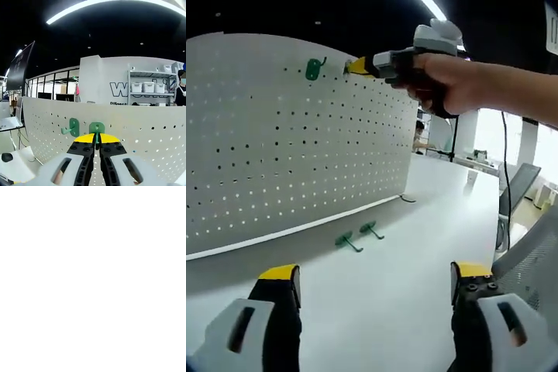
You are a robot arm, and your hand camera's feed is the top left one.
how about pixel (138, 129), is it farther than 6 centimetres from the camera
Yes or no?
Yes.
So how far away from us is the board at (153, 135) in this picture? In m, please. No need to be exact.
About 0.10 metres.
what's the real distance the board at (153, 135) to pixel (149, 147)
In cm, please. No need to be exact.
About 3 centimetres.
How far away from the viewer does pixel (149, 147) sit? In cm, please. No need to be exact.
About 10 centimetres.
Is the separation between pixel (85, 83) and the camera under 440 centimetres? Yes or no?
Yes.
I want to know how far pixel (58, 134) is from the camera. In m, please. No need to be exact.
About 0.19 metres.
